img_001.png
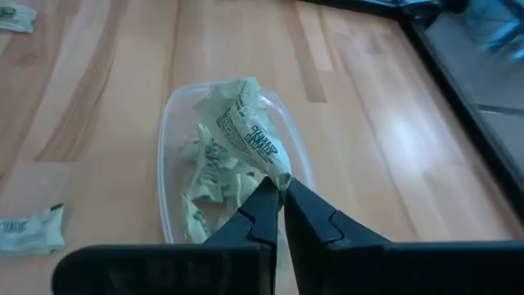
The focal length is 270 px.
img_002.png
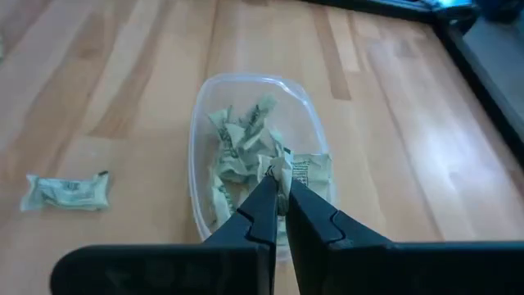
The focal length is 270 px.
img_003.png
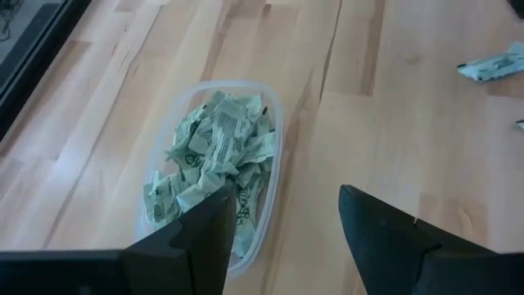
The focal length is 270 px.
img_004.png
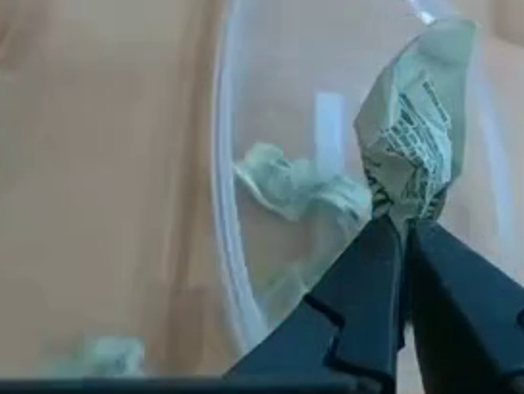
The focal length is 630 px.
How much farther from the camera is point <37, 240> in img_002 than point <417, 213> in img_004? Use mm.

61 millimetres

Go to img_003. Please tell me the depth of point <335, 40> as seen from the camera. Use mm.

266 millimetres

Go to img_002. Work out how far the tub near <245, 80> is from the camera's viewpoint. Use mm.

225 millimetres

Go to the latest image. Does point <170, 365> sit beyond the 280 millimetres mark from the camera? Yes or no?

No

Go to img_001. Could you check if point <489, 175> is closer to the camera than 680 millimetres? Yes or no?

Yes

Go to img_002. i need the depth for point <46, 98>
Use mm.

232 millimetres

